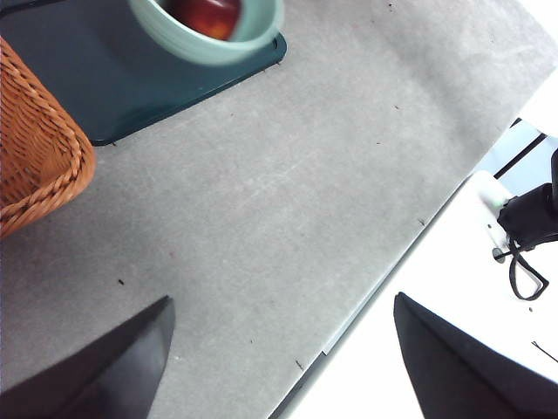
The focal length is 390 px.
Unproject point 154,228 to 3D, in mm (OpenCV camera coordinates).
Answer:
(-110, 15, 333)

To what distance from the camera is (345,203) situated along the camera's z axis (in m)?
0.421

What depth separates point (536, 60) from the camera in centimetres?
72.1

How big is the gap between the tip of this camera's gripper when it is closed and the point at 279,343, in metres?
0.227

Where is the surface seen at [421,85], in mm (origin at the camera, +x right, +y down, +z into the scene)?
(190, -174, 556)

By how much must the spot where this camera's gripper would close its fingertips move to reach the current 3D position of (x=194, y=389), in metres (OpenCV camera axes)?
(-0.069, 0.104, 0.174)

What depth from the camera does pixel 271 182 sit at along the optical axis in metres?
0.396

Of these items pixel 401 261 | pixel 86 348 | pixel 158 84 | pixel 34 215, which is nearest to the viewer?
pixel 86 348

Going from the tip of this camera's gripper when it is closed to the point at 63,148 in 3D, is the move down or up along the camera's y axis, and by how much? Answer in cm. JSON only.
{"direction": "up", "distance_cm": 7.2}

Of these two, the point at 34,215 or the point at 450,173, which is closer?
the point at 34,215

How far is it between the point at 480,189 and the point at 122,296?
0.441m

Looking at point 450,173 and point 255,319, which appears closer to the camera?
point 255,319

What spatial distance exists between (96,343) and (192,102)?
13.22 inches

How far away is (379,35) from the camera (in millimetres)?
565

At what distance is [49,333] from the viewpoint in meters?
0.275

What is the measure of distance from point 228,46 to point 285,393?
29.7 centimetres

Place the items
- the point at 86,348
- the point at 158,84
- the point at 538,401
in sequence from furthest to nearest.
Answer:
the point at 158,84 → the point at 86,348 → the point at 538,401

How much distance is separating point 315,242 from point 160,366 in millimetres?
285

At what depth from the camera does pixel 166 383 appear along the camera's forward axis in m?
0.291

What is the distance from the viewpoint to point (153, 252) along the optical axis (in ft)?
1.064

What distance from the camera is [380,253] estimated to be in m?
0.413

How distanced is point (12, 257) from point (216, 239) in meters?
0.150

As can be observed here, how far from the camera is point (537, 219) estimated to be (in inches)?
18.00

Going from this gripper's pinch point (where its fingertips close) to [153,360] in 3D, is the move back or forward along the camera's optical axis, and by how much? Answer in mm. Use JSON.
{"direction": "back", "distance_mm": 18}

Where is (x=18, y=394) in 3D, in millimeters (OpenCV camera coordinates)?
(-49, 34, 73)

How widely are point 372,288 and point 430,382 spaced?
30.2 cm

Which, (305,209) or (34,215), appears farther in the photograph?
(305,209)
